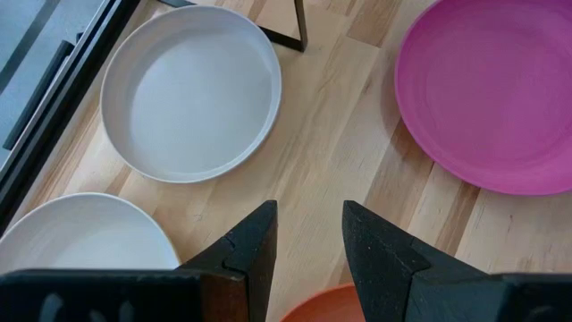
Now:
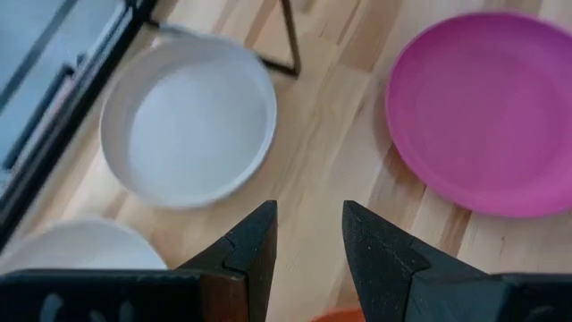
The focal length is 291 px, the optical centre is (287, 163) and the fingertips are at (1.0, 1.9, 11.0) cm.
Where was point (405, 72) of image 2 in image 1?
[416, 45]
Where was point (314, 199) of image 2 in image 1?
[319, 176]
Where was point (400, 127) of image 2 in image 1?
[409, 102]
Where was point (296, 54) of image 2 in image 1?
[302, 24]
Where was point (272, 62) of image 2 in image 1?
[277, 33]
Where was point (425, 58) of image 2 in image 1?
[438, 31]
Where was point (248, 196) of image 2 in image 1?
[252, 171]
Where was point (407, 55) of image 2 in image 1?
[419, 27]
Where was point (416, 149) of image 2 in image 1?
[424, 126]
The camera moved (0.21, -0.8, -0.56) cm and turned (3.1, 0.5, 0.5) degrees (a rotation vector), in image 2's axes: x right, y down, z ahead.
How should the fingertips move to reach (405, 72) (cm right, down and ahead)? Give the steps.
Match in image 1: (416, 45)
Lens distortion: small
With the camera's turn undone = (416, 45) rotated by (-3.1, -0.5, -0.5) degrees = (409, 62)
Disparity in y = 62 - 72 = -10 px
Pixels from centre = 62 - 163 = -101 px
Depth = (focal length * move down - pixels from centre * move ahead) / disparity = (291 * (-0.8) - (-101) * (-0.56)) / (-10) = (-232.8 - 56.56) / (-10) = -289.36 / (-10) = 28.9 cm
Right of the camera = (x - centre x) * depth / focal length = (405 - 287) * 28.9 / 291 = 11.7 cm
Down from the camera = (y - centre y) * depth / focal length = (72 - 163) * 28.9 / 291 = -9.0 cm
Offset = (right, down, depth) - fingertips = (11.7, -9.0, 28.9) - (1.0, 1.9, 11.0) = (10.7, -10.9, 17.9) cm
Between the fingers? no
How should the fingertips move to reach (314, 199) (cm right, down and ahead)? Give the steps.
Match in image 1: (319, 176)
Lens distortion: small
With the camera's turn undone = (319, 176) rotated by (-3.1, -0.5, -0.5) degrees = (317, 192)
Disparity in y = 192 - 199 = -7 px, too small to triangulate
Depth ≈ 28.0 cm
Right of the camera = (x - centre x) * depth / focal length = (314 - 287) * 28.0 / 291 = 2.6 cm
Down from the camera = (y - centre y) * depth / focal length = (199 - 163) * 28.0 / 291 = 3.5 cm
Offset = (right, down, depth) - fingertips = (2.6, 3.5, 28.0) - (1.0, 1.9, 11.0) = (1.6, 1.6, 17.0) cm
Between the fingers? no
